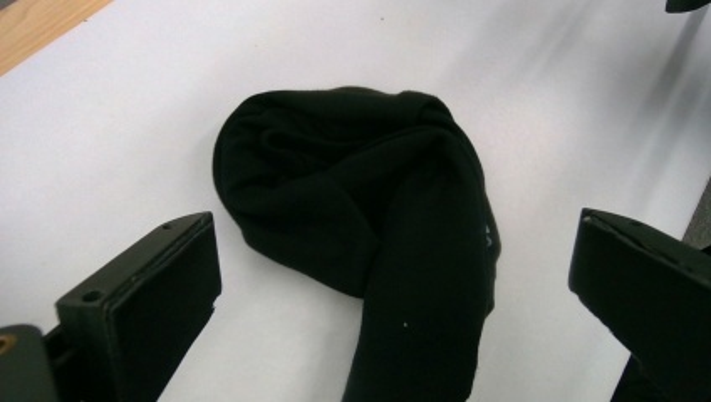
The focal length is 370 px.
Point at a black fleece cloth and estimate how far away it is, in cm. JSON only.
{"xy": [349, 176], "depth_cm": 23.1}
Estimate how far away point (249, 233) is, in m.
0.230
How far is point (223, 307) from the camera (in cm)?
23.9
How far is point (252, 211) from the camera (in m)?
0.225
